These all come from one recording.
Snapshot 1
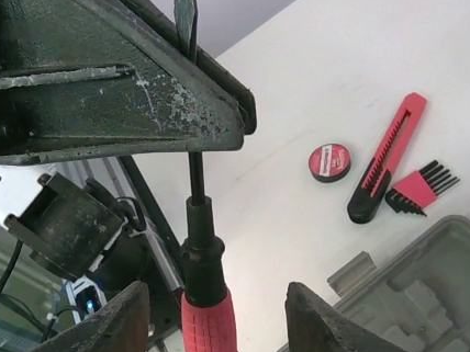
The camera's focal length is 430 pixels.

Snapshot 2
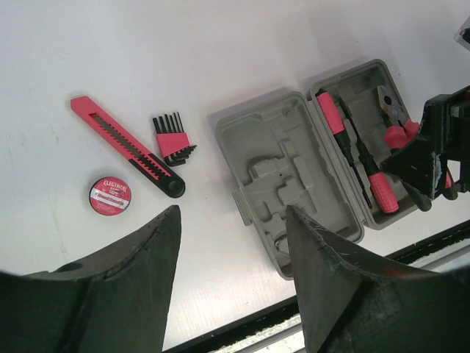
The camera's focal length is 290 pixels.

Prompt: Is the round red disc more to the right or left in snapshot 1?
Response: Right

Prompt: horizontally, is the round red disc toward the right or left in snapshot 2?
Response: Left

